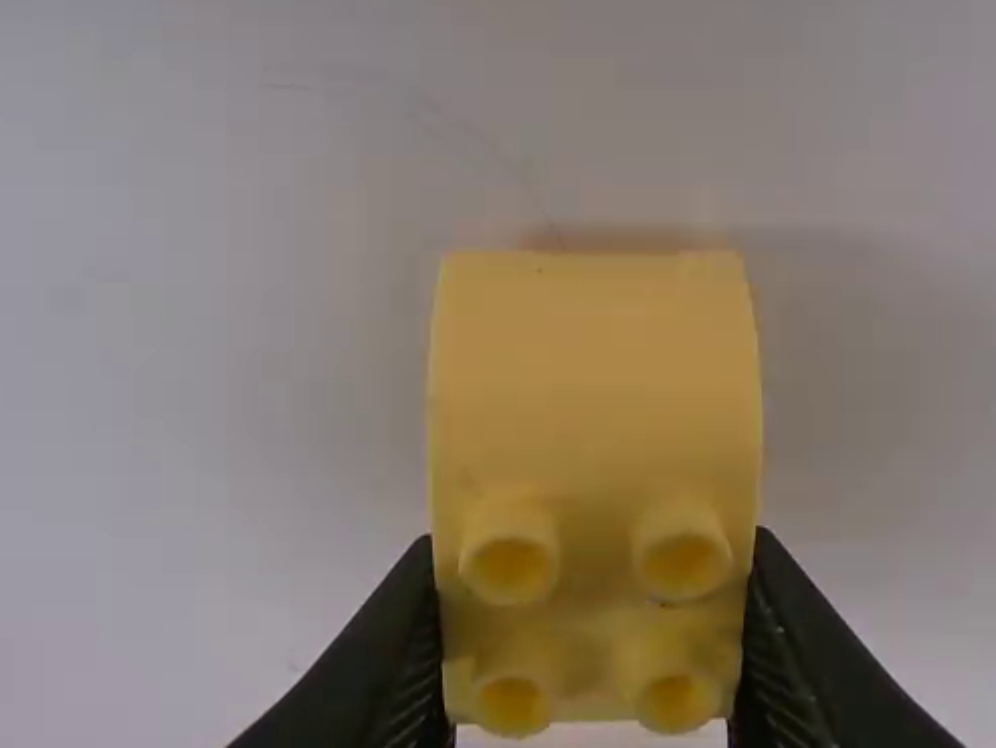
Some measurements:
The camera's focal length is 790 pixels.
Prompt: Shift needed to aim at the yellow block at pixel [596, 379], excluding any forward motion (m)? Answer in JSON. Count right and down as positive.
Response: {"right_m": 0.00, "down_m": -0.03}

